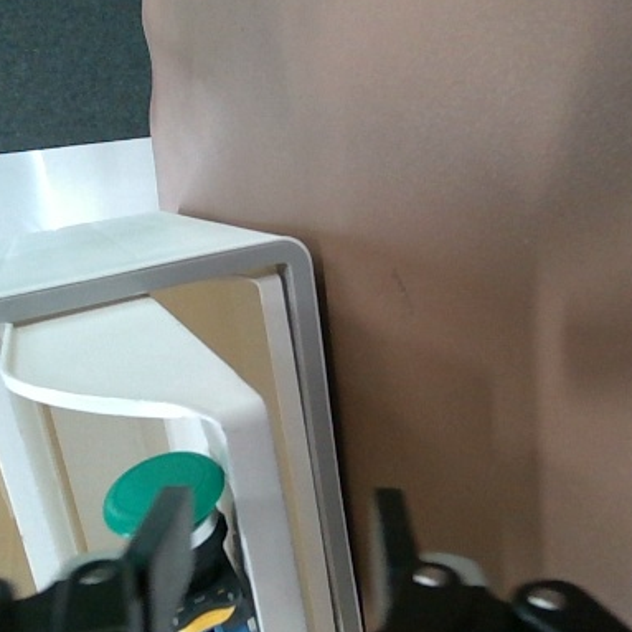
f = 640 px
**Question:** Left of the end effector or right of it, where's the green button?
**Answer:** Left.

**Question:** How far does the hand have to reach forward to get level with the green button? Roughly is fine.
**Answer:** Roughly 35 millimeters.

